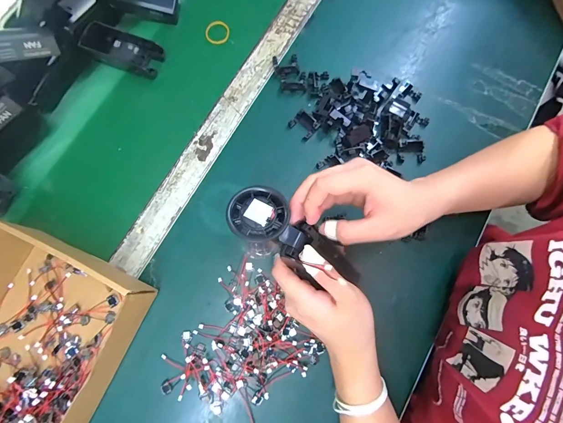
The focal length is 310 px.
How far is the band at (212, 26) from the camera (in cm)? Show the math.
Edges: (205, 32), (230, 32)
Real size ≈ 3.7 cm
Size in pixels = 230 − 205 = 25 px
Depth = focal length × real size / size in pixels = 310 × 3.7 / 25 = 45.9 cm
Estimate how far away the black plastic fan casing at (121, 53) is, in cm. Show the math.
Edges: (83, 31), (164, 60)
Real size ≈ 12.3 cm
Size in pixels = √((164 − 83)² + (60 − 31)²) = 86 px
Depth = focal length × real size / size in pixels = 310 × 12.3 / 86 = 44.3 cm
